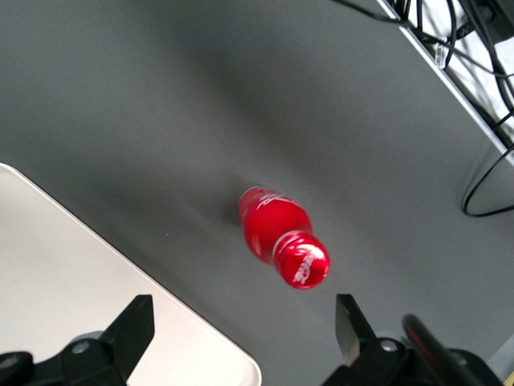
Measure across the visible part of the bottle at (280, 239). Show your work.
Actual span ≈ 4.4 cm
Edges: (261, 259), (306, 213)
Span in the image = √((306 − 261)² + (259 − 213)²) = 64 px
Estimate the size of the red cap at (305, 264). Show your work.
Actual span ≈ 3.1 cm
Edges: (280, 239), (321, 280)
Span in the image = √((321 − 280)² + (280 − 239)²) = 58 px
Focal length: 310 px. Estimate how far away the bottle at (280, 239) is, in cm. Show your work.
Distance = focal length × actual span ÷ span in the image = 310 × 4.4 ÷ 64 = 21.3 cm
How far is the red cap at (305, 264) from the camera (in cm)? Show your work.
Distance = focal length × actual span ÷ span in the image = 310 × 3.1 ÷ 58 = 16.6 cm
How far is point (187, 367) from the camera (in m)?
0.341
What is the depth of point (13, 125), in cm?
29.2
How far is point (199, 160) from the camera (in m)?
0.322
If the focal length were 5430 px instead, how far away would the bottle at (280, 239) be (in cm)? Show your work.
Distance = focal length × actual span ÷ span in the image = 5430 × 4.4 ÷ 64 = 373.3 cm
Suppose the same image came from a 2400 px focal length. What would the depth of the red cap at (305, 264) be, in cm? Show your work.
Distance = focal length × actual span ÷ span in the image = 2400 × 3.1 ÷ 58 = 128.3 cm
